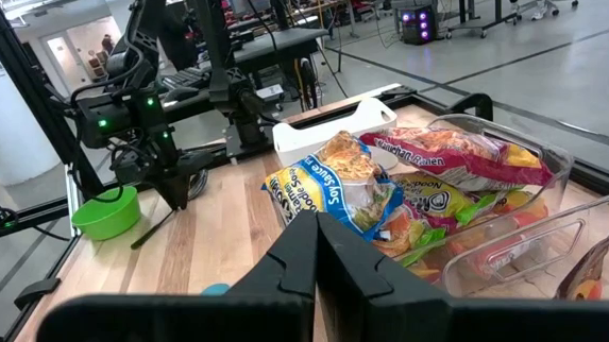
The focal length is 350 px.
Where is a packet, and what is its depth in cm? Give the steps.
Pixel: (476, 161)
Edges: (450, 184), (461, 132)
Size in the image = sqrt((461 - 450)**2 + (184 - 132)**2) = 53 px
Real size ~ 4.5 cm
Distance = focal length * real size / size in the image = 350 * 4.5 / 53 = 29.7 cm
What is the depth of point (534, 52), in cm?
336.4
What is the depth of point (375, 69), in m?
4.289
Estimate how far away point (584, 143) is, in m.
1.921
